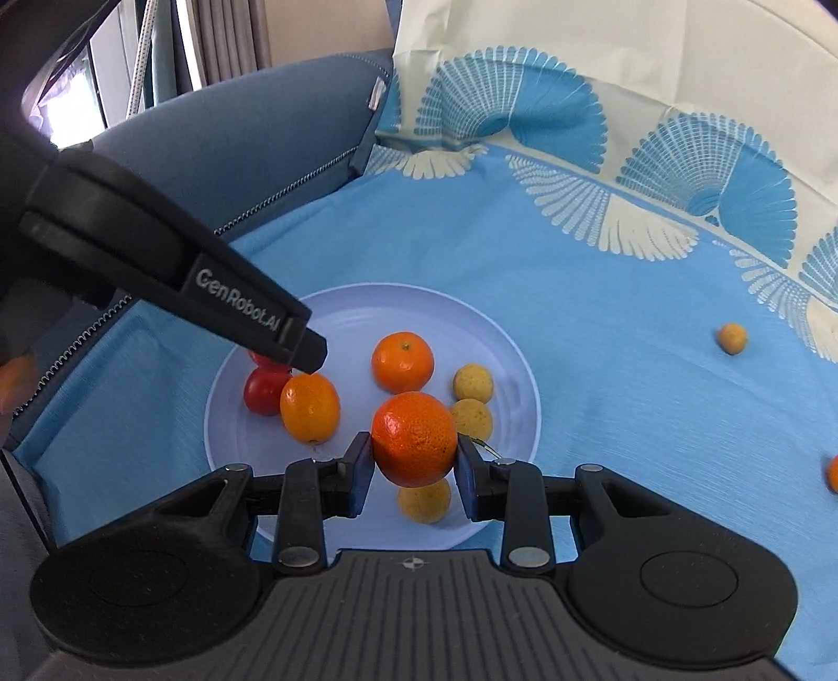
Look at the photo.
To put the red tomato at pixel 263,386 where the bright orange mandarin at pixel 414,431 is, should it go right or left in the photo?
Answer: right
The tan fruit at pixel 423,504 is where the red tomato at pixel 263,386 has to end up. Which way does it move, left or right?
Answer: right
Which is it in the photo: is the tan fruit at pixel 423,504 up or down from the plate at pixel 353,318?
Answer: down
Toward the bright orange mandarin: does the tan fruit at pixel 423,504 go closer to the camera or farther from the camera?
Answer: closer
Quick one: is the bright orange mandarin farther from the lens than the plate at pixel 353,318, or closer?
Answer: closer
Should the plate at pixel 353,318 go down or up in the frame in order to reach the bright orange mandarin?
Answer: down
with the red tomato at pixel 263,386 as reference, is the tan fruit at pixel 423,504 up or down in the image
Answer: down
